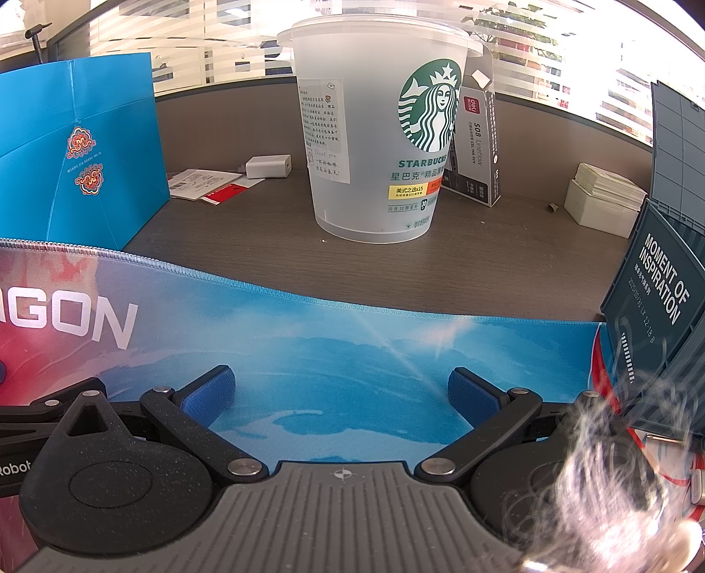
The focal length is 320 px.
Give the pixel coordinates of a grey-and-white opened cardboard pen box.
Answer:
(477, 149)

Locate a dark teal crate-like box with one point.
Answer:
(661, 287)

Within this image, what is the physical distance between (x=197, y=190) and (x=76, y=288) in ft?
0.808

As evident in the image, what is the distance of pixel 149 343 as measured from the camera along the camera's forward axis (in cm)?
16.4

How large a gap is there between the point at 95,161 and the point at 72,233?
0.224 ft

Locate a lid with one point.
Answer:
(378, 26)

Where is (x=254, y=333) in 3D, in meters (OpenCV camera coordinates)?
(-0.046, 0.022, 0.174)

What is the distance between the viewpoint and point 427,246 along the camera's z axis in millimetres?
260

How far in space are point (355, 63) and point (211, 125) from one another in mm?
295

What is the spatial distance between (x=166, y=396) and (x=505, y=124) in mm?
400

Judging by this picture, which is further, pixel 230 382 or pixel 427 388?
pixel 427 388

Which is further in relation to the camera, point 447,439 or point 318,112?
point 318,112

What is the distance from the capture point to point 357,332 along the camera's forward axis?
18.0cm

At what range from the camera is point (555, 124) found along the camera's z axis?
28.5 cm

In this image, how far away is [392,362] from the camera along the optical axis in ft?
0.541

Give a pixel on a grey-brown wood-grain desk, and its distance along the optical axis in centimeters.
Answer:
(484,264), 24.0 centimeters

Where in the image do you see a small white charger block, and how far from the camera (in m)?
(270, 166), 0.364 m

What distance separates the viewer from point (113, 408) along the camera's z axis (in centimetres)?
6.9

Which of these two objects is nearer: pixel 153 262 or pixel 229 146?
pixel 153 262

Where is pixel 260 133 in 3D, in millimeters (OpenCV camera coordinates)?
(-100, -202, 371)

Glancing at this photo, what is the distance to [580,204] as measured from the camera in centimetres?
28.5

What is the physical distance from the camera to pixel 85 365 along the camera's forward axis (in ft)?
0.497
